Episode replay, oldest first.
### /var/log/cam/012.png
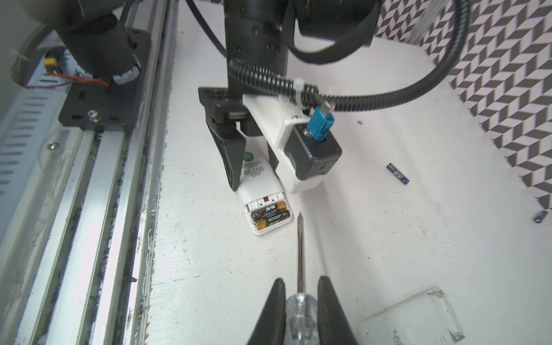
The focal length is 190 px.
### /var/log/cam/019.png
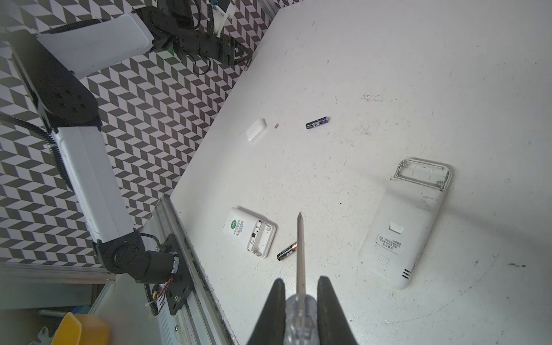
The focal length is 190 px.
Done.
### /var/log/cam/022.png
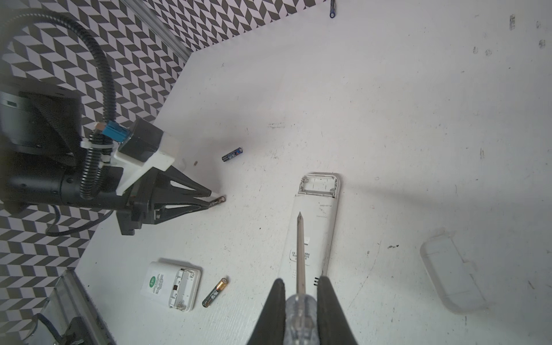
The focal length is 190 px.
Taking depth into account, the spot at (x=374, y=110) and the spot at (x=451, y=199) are 5.2 in apart.
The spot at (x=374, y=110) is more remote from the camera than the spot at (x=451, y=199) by 2.8 in.
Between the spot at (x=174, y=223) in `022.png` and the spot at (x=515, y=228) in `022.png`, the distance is 18.2 in.
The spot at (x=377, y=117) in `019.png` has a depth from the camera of 11.2 in.
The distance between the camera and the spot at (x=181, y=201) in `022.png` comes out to 10.8 in.
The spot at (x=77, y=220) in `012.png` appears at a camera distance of 7.6 in.
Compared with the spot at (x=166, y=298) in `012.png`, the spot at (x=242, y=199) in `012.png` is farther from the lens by 2.1 in.
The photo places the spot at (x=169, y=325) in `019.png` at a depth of 15.3 in.
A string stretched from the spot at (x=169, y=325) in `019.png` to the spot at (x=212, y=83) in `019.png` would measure 25.7 in.
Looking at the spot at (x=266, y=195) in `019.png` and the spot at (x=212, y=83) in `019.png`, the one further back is the spot at (x=212, y=83) in `019.png`.
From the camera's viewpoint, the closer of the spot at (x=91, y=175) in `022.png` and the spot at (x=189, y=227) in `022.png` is the spot at (x=91, y=175) in `022.png`.
